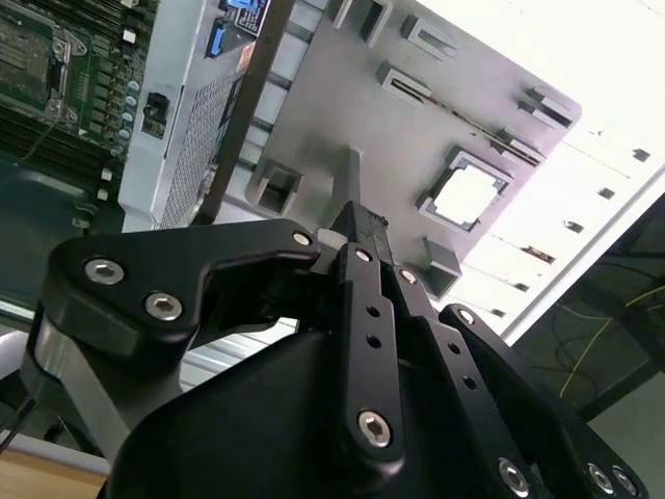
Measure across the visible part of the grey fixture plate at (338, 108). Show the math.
Real size ≈ 21.3 cm
Edge pixels: (298, 76), (506, 204)
Size in the image = √((506 − 298)² + (204 − 76)²) = 244 px
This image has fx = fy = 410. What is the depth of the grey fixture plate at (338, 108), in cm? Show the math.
Distance = focal length × real size ÷ size in the image = 410 × 21.3 ÷ 244 = 35.8 cm
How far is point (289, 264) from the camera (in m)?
0.109
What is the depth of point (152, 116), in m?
0.180
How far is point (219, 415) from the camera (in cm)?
6.3
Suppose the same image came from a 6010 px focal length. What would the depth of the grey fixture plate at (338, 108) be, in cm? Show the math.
Distance = focal length × real size ÷ size in the image = 6010 × 21.3 ÷ 244 = 524.6 cm
